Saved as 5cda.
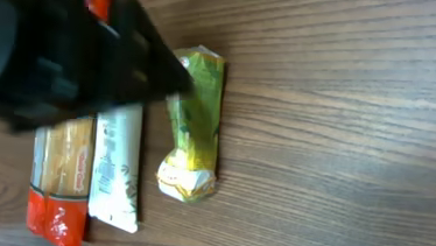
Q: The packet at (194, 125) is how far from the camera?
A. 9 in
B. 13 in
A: B
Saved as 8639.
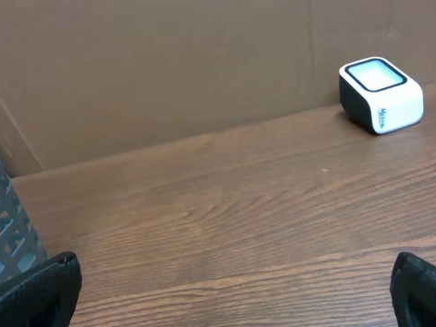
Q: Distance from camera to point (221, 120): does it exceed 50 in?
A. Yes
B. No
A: B
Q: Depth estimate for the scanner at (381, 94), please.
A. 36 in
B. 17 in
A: B
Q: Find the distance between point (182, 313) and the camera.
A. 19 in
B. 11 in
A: B
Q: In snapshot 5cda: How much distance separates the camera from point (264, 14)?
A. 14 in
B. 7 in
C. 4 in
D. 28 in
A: A
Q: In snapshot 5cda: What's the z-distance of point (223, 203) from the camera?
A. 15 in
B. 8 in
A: A
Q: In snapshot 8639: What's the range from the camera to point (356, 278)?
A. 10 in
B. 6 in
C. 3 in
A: A
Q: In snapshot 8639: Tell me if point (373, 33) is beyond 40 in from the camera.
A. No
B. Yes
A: A
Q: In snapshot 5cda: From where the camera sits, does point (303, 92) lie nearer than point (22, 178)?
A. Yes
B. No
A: A
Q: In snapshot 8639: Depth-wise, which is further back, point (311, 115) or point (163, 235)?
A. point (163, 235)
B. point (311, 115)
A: B
